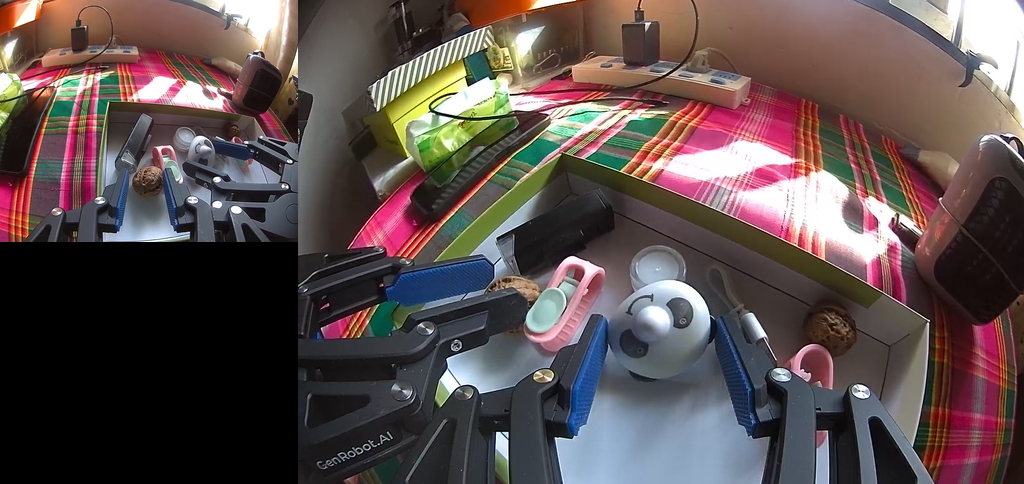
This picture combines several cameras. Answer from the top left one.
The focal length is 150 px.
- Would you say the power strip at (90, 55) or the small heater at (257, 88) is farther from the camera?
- the power strip
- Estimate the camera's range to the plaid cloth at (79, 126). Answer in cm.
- 17.4 cm
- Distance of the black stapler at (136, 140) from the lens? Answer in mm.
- 140 mm
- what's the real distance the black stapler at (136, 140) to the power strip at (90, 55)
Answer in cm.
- 27.3 cm
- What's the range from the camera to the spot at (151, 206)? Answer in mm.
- 120 mm
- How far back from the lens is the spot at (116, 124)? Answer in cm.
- 18.5 cm
